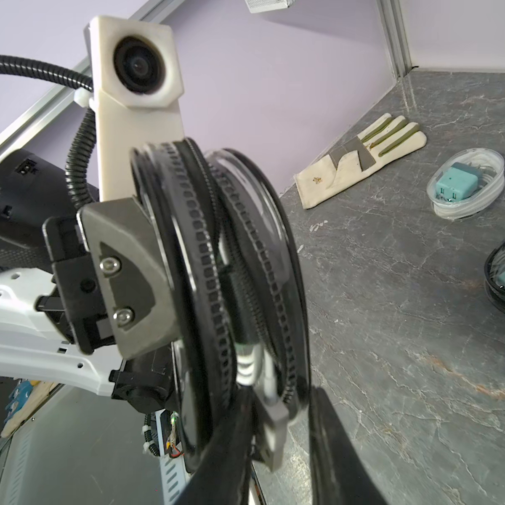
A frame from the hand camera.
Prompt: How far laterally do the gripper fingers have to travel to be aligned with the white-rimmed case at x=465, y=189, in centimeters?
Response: right 25.2 cm

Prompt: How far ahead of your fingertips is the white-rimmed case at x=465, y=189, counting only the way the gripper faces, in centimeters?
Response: 31.4 cm

